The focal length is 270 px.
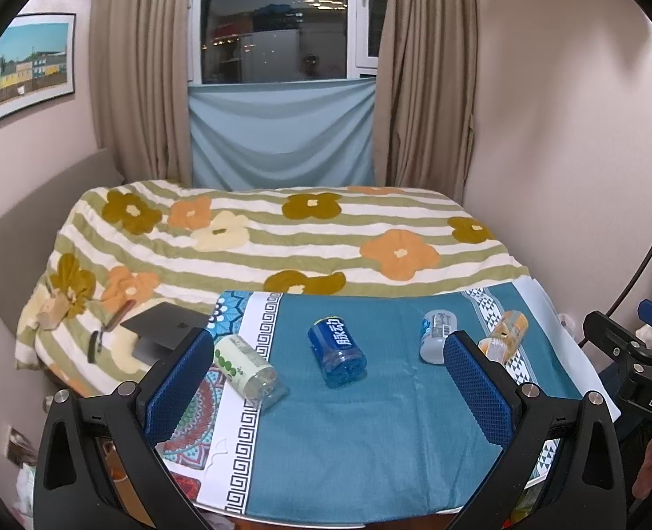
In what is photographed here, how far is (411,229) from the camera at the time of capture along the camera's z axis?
108.2cm

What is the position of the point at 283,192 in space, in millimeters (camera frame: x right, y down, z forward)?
(-214, -362, 1331)

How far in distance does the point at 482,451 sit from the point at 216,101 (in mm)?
1793

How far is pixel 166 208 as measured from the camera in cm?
119.0

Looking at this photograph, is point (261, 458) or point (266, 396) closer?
point (261, 458)

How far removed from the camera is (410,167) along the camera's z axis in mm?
1496

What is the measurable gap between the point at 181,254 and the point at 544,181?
1.49m

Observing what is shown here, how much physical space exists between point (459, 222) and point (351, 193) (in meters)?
0.54

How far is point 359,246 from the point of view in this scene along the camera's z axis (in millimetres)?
1002

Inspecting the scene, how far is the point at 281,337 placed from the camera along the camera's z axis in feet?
1.50

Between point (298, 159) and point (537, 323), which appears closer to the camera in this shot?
point (537, 323)

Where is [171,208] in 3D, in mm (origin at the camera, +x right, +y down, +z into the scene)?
(-777, -276, 1201)

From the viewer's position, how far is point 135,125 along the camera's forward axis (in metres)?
1.11

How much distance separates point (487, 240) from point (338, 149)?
101.5 centimetres

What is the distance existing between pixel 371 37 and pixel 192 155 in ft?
4.23

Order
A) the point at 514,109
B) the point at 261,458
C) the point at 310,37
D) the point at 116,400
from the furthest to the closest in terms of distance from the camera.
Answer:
the point at 310,37 > the point at 514,109 > the point at 261,458 > the point at 116,400

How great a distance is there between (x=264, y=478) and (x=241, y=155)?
5.312 ft

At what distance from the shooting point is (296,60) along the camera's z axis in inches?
48.80

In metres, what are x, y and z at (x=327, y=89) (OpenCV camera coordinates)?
(0.003, -0.992, 1.320)

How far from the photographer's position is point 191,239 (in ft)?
3.39

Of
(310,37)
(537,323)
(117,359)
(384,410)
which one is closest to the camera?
(384,410)

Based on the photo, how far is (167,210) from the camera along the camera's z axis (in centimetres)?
118.1

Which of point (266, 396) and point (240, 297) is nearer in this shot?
point (266, 396)
